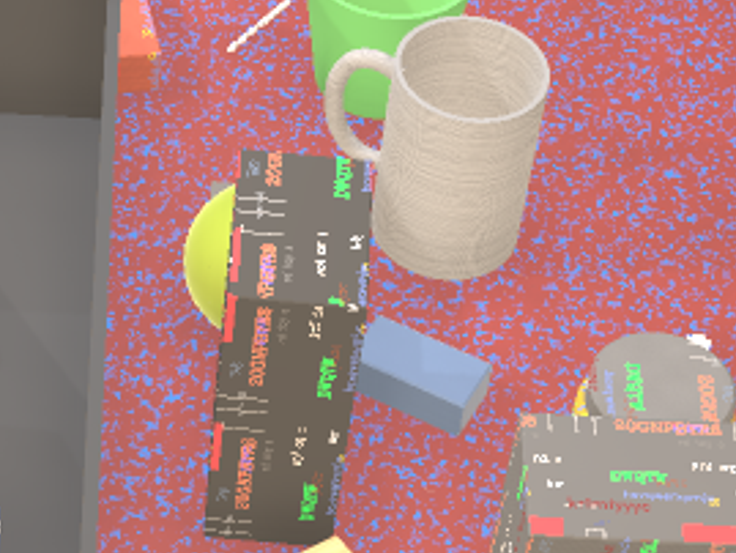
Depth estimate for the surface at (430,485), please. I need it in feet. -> approx. 4.7 ft
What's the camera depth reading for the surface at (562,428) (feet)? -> approx. 4.1 ft
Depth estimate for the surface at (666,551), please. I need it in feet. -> approx. 4.0 ft
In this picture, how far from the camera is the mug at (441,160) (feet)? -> approx. 4.8 ft
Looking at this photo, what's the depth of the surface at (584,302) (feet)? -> approx. 5.0 ft
